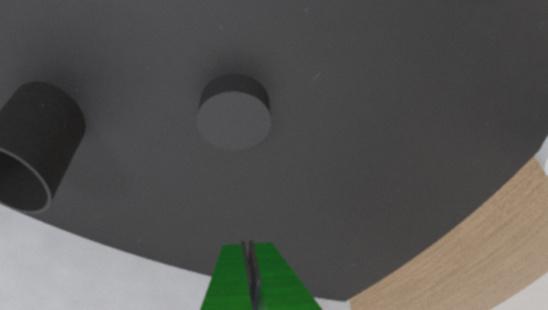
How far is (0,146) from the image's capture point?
19.2cm

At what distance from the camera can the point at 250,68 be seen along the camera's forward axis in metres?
0.261

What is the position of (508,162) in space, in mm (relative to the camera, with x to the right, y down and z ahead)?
(287, 16, 364)

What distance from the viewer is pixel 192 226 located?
0.401 metres

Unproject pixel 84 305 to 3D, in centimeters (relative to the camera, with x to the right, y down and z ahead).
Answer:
(-22.5, 19.6, 36.5)

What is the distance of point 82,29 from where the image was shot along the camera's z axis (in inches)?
8.79

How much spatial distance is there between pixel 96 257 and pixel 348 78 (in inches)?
15.13

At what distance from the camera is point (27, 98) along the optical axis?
0.232 m

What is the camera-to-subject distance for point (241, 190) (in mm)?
358

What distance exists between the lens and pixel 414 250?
0.479 metres

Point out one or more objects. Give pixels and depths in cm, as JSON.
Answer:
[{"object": "mug", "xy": [30, 137], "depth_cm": 21.3}]

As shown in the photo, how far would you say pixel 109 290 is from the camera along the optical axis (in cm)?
39.7
